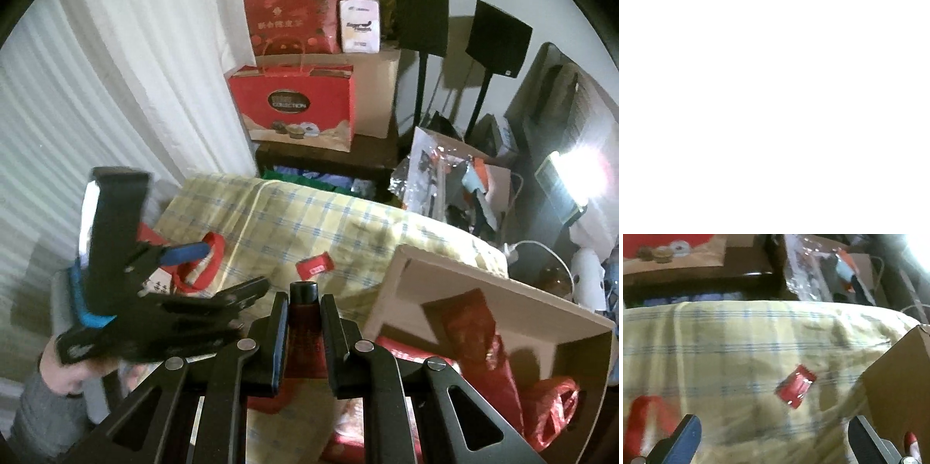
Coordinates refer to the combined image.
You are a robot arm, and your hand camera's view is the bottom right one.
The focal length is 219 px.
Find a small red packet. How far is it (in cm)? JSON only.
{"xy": [796, 385], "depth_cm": 22.2}
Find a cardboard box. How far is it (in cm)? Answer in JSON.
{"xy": [899, 398], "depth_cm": 18.3}
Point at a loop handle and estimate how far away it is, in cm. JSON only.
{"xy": [641, 425], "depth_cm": 16.8}
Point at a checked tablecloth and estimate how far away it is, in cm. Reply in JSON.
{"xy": [723, 362], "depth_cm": 21.8}
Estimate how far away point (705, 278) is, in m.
0.50
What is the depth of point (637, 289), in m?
0.45
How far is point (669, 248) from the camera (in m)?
0.42
